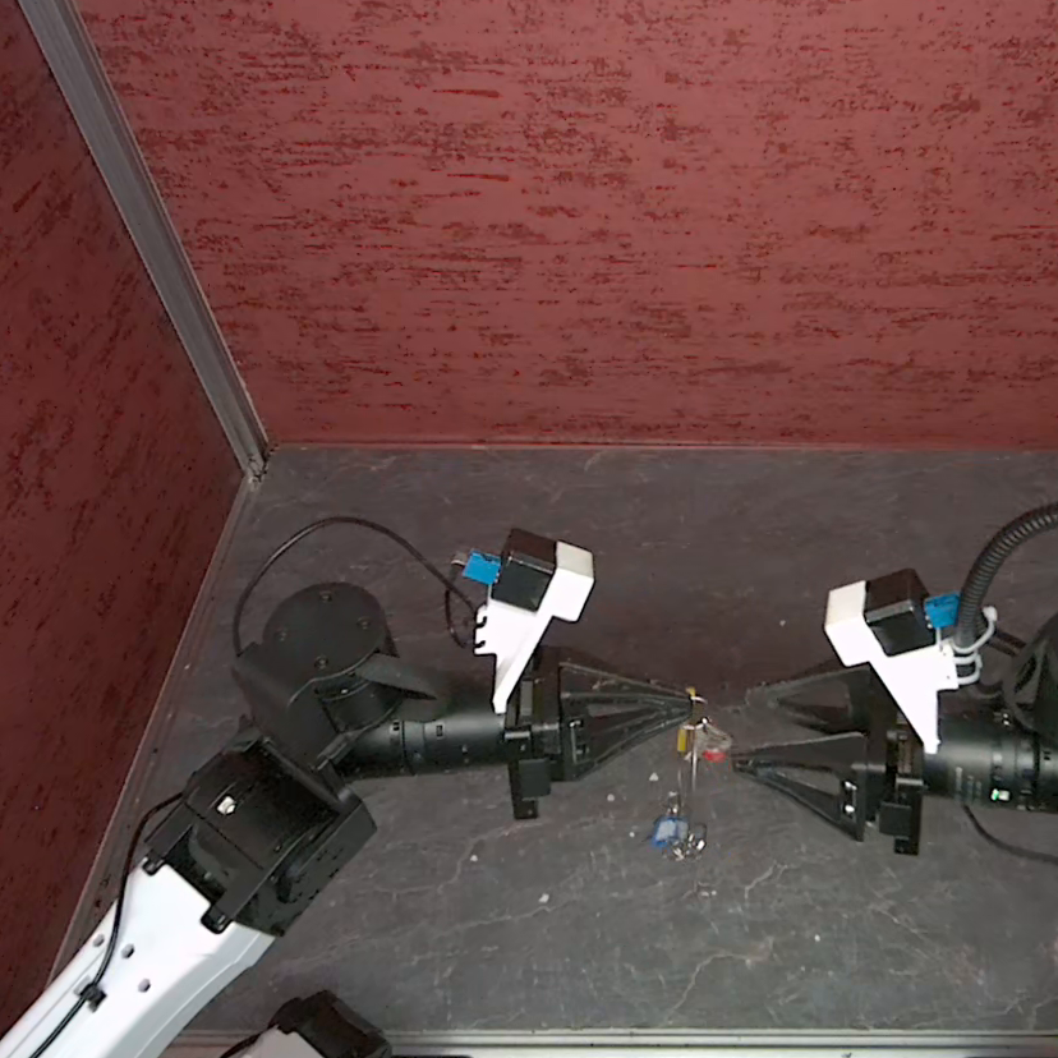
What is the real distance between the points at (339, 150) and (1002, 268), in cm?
73.2
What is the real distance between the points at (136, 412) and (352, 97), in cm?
40.7
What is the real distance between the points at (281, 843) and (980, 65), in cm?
88.3
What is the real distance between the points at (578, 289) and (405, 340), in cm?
23.0
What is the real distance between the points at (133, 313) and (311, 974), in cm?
70.3
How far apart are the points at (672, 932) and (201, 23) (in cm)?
94.4
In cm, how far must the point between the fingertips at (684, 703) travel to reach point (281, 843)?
22.1
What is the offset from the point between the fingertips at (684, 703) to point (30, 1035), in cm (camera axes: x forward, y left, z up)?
-11.8, 29.6, -12.7
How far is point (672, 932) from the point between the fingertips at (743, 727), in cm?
40.6
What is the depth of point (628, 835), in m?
0.908
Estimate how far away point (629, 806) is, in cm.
92.6
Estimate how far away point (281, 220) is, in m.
1.011
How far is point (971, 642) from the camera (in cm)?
45.1
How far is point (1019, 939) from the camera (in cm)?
85.1
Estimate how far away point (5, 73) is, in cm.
80.0
